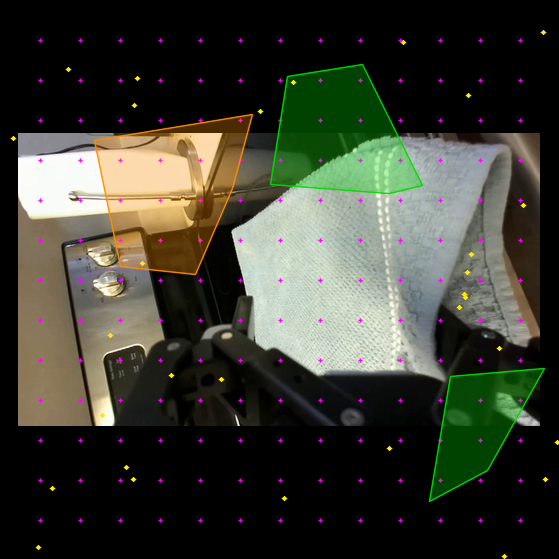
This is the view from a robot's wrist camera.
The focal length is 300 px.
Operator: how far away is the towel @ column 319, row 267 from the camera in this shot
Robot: Approx. 27.4 centimeters.
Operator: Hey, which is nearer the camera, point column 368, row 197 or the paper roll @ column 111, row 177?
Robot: Point column 368, row 197.
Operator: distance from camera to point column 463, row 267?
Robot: Approx. 17.6 centimeters.
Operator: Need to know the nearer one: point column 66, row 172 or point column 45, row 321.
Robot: Point column 66, row 172.
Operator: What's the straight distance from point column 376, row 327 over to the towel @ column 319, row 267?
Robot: Approx. 7.6 centimeters.
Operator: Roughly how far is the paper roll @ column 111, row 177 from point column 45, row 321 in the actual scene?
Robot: Approx. 34.5 centimeters.
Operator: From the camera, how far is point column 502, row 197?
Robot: Approx. 16.0 centimeters.
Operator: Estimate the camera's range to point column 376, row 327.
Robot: Approx. 22.8 centimeters.
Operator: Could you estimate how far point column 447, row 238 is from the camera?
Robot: Approx. 17.3 centimeters.
